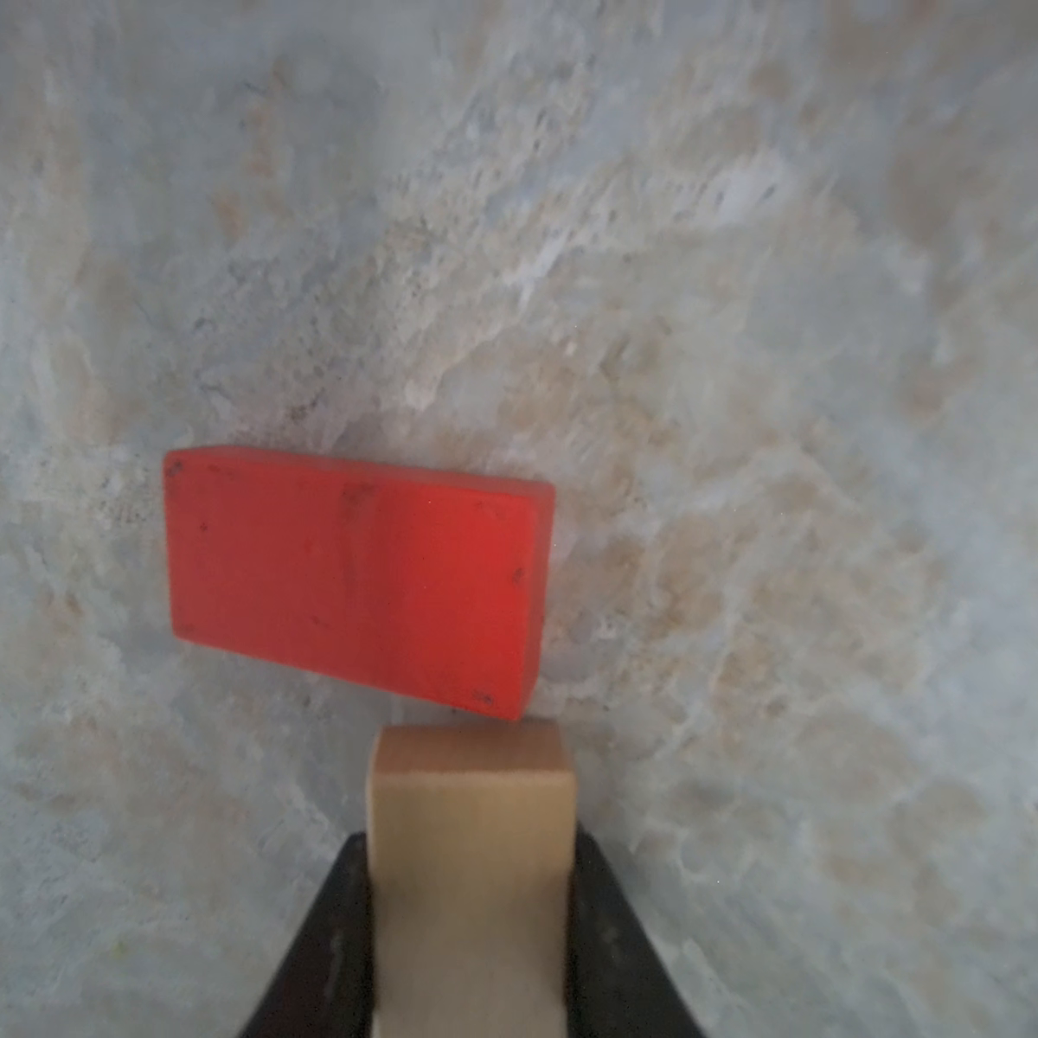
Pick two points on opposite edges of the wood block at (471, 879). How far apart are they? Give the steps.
Physical size ≈ 2.8 cm
Edges: (371, 879), (568, 879)
Size in pixels = 568 − 371 = 197 px
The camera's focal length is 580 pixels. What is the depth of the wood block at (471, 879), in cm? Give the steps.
Depth = focal length × physical size ÷ size in pixels = 580 × 2.8 ÷ 197 = 8.2 cm
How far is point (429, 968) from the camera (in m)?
0.083
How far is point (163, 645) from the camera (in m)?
0.120
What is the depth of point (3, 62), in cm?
10.7
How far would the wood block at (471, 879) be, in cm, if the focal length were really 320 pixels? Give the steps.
Depth = focal length × physical size ÷ size in pixels = 320 × 2.8 ÷ 197 = 4.5 cm
